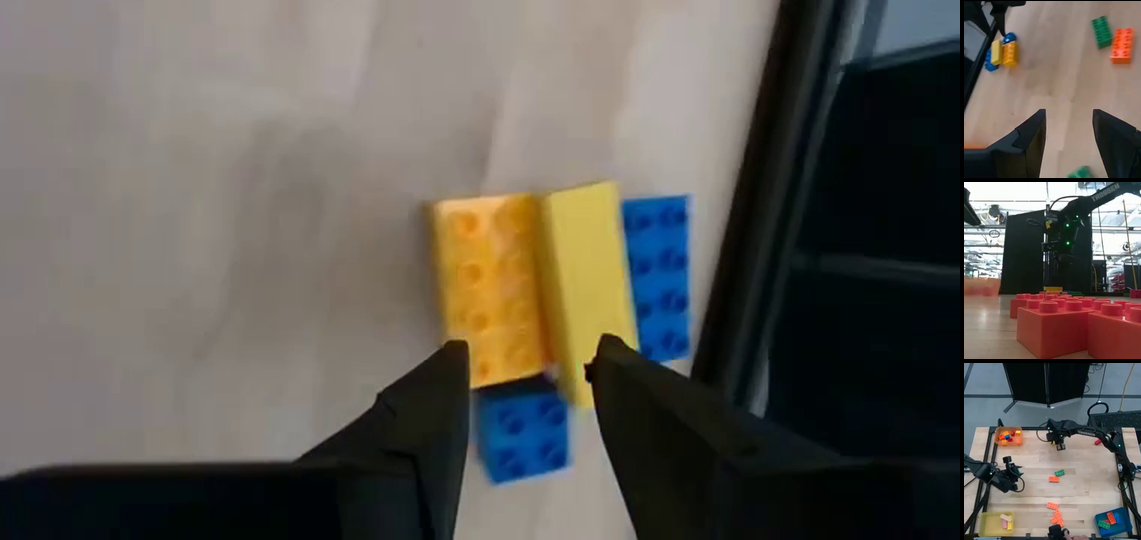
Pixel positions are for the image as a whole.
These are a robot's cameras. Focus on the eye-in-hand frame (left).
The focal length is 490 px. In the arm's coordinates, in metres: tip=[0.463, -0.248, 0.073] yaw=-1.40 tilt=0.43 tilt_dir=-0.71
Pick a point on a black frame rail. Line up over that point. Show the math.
Black frame rail: pixel (752, 225)
Going straight down, the gripper lands at: (462, 316)
Error right in the image ≈ 0.125 m
Error up in the image ≈ 0.029 m
Image right, in the arm's axes = (cos(yaw), sin(yaw)) = (cos(-1.40), sin(-1.40)) = (0.170, -0.985)
Image up, in the arm's axes = (-sin(yaw), cos(yaw)) = (0.985, 0.170)
Move = error right * image right + error up * image up = 0.125 * (0.170, -0.985) + 0.029 * (0.985, 0.170) = (0.050, -0.118) m
Goal = tip + move = (0.463, -0.248) + (0.050, -0.118) = (0.513, -0.366) m
Length of the move = sqrt(0.050^2 + (-0.118)^2) = 0.128 m
Lined up before the move (within 0.02 m)? 0.128 >= 0.02, so no
